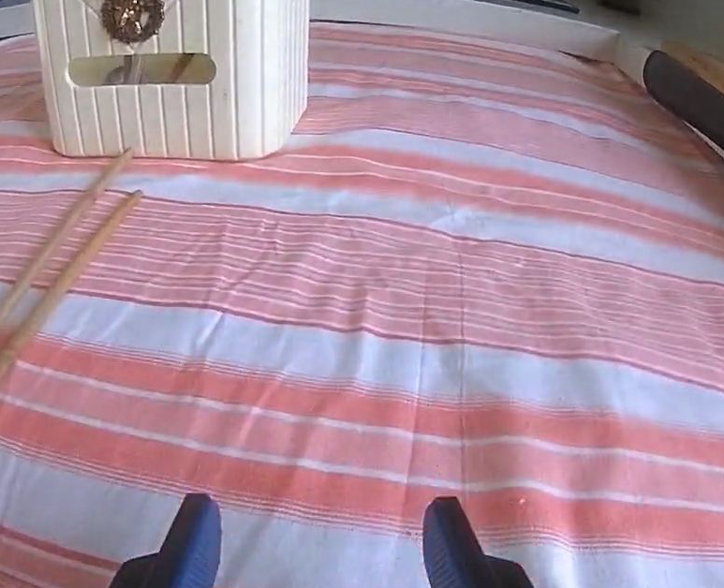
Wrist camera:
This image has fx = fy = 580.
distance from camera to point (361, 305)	231 mm
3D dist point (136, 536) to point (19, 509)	40 mm
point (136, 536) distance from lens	140 mm
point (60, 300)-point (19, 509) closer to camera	Point (19, 509)
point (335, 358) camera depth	205 mm
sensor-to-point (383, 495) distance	161 mm
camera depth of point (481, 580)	83 mm
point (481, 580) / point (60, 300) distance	204 mm
